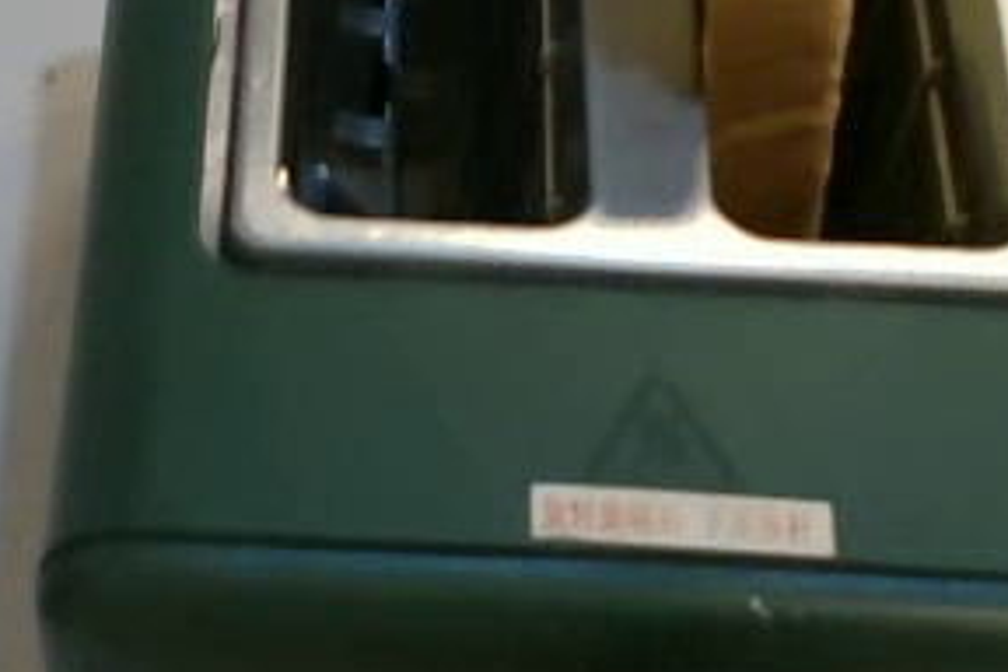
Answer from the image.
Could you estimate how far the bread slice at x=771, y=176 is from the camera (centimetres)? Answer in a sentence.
The range from the camera to the bread slice at x=771, y=176 is 24.8 cm.
